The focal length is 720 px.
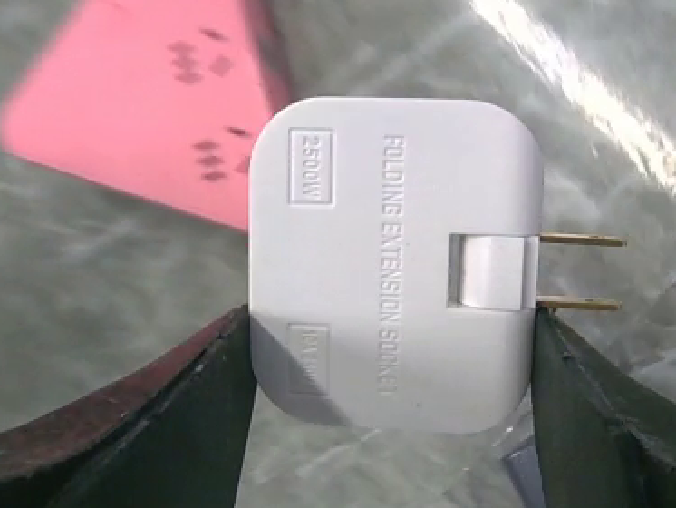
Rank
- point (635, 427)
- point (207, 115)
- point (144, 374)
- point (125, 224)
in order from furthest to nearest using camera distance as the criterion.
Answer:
point (125, 224)
point (207, 115)
point (144, 374)
point (635, 427)

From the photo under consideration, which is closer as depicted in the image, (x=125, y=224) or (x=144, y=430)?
(x=144, y=430)

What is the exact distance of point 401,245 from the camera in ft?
0.438

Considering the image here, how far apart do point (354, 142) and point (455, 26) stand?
0.160 m

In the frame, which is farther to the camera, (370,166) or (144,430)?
(370,166)

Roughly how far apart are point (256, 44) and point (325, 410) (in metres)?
0.183

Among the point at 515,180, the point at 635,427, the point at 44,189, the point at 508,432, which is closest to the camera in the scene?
the point at 635,427

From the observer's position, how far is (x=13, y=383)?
37.5 cm

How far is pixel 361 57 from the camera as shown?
0.952 ft

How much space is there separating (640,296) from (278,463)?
162mm

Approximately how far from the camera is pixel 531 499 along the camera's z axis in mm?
226

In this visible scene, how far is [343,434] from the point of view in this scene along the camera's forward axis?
289 millimetres

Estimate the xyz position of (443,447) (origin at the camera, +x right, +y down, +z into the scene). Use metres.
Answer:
(0.040, 0.073, 0.270)

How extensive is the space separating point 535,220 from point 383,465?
0.174 m

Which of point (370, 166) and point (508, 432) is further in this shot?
point (508, 432)

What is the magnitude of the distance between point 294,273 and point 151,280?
21.3 cm

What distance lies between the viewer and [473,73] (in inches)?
10.53

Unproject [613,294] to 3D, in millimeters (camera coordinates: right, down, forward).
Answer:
(97, 14, 242)

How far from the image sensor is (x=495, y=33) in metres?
0.264

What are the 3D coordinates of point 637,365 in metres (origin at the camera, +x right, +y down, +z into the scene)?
(0.103, 0.039, 0.238)

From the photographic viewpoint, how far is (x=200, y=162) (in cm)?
28.2

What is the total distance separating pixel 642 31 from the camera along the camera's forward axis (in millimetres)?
239

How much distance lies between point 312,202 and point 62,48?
0.215m
